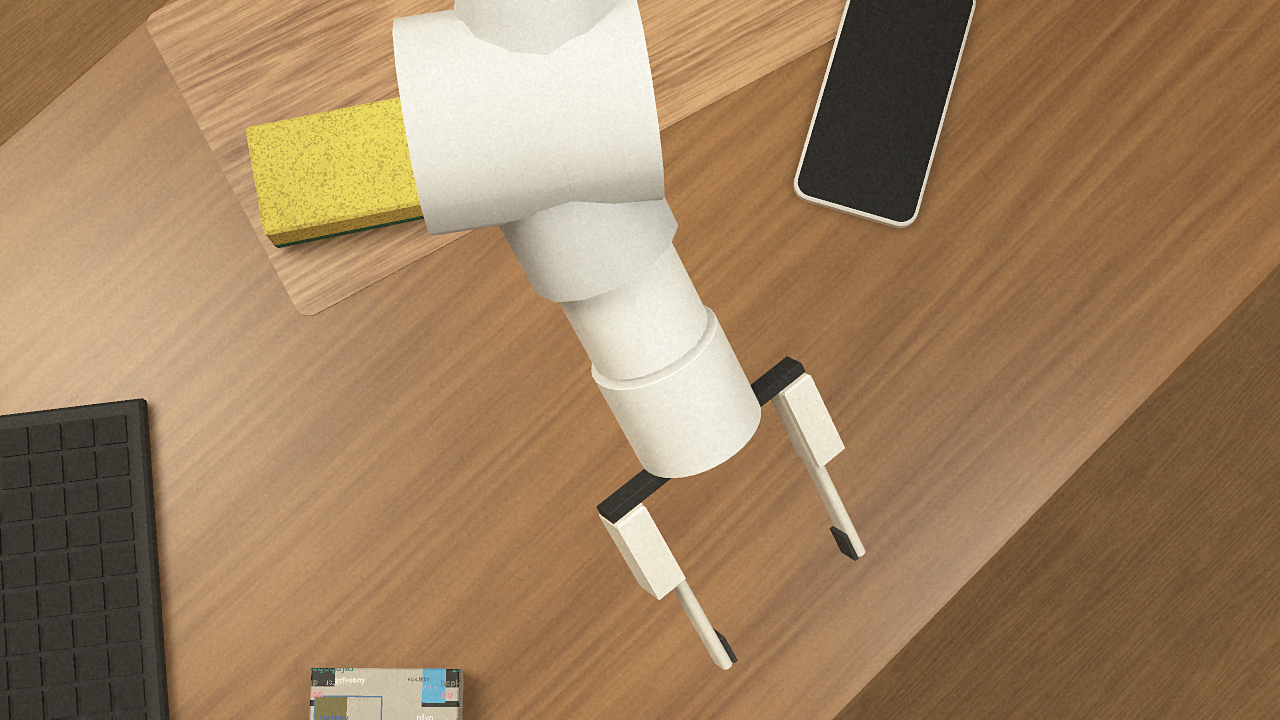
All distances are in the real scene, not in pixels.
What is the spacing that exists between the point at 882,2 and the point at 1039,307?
0.211 meters

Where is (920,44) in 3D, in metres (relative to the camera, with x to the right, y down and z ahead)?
(0.172, -0.194, 1.040)

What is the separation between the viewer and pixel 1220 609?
163.5 cm

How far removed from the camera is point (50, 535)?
97.2cm

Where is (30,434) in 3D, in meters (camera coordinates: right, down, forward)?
(-0.355, 0.043, 0.986)

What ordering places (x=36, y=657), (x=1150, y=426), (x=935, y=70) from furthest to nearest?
(x=1150, y=426) > (x=935, y=70) > (x=36, y=657)

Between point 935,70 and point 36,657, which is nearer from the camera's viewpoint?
point 36,657

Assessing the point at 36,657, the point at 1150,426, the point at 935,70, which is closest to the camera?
the point at 36,657

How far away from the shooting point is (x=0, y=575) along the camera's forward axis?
38.08 inches

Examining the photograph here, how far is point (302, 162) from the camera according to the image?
0.998 meters

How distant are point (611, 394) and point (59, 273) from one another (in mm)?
460

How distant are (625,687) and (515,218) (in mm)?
404

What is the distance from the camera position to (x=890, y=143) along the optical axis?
1028mm

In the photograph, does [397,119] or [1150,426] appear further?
[1150,426]

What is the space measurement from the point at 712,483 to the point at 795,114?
234 millimetres

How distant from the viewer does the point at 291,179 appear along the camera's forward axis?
3.268 feet

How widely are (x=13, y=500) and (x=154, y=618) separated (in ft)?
0.352

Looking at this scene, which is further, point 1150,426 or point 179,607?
point 1150,426

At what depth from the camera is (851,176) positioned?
1.024m

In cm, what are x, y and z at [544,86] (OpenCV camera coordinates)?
(-3.5, -10.0, 62.2)

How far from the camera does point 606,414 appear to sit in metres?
1.005

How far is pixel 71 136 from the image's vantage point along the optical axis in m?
1.035

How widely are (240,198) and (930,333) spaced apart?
42.5cm
